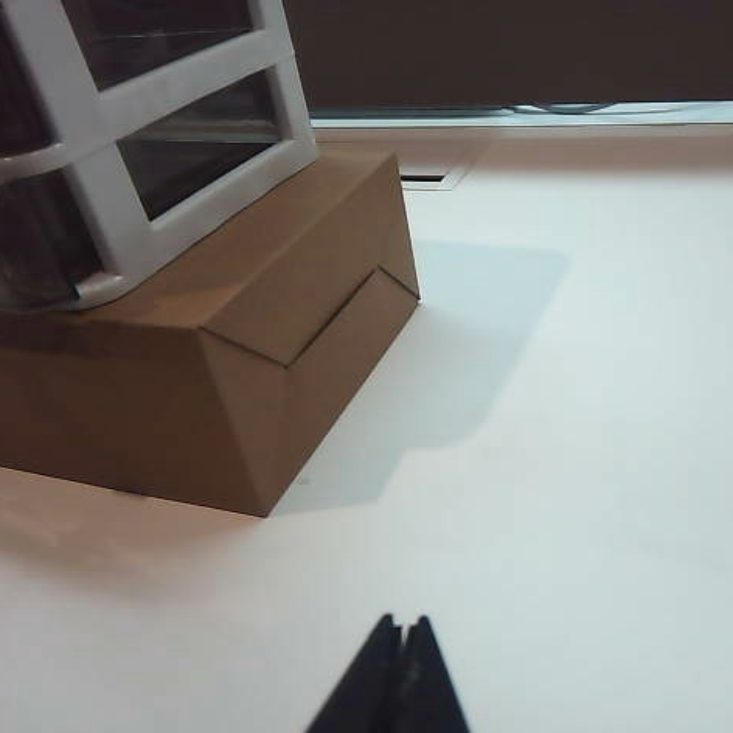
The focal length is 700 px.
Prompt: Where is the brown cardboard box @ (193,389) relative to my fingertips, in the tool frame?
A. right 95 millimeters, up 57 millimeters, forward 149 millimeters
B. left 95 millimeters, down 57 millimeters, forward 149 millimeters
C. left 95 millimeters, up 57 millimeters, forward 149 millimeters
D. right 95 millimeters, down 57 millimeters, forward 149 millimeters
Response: B.

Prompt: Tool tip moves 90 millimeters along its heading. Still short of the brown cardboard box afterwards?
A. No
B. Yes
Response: B.

